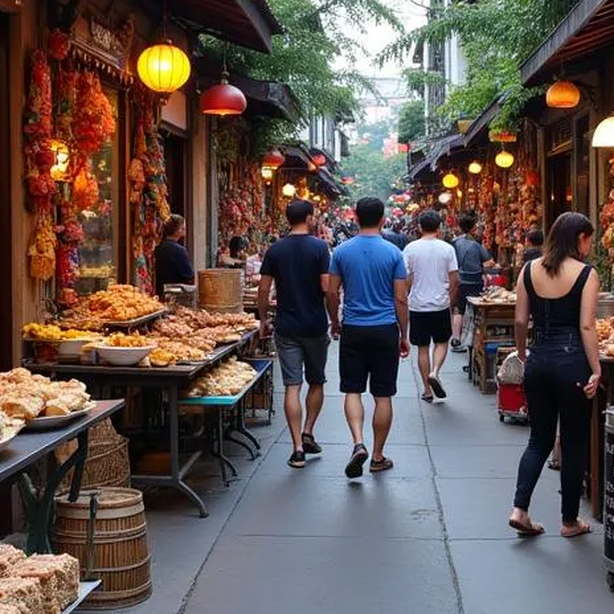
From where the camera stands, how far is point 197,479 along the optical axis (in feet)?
29.8

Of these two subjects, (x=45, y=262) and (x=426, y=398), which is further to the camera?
(x=426, y=398)

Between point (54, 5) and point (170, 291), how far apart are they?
4.09 metres

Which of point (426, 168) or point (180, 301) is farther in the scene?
point (426, 168)

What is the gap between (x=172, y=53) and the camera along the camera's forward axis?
932 centimetres

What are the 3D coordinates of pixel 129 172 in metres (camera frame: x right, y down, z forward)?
(-1.73, -1.31, 10.41)

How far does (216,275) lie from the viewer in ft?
36.4

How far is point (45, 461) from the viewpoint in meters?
6.15

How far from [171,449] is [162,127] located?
4934 mm

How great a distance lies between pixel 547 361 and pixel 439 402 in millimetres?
6303

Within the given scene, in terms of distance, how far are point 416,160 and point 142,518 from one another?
100 feet

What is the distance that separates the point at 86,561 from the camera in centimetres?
581

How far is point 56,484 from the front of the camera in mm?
5425

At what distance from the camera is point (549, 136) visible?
17.1 m

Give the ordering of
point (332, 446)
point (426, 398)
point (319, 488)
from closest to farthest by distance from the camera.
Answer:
point (319, 488) < point (332, 446) < point (426, 398)

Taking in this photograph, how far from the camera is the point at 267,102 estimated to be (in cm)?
1531

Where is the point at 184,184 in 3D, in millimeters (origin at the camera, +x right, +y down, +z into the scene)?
(-1586, -1601, 13872)

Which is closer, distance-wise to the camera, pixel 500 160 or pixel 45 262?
pixel 45 262

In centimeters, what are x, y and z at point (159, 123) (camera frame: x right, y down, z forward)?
(-156, -195, 1128)

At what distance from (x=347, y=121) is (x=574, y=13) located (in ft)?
38.0

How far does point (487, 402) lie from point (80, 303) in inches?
238

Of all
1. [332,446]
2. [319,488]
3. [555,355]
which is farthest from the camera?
[332,446]

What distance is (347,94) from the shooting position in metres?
18.0
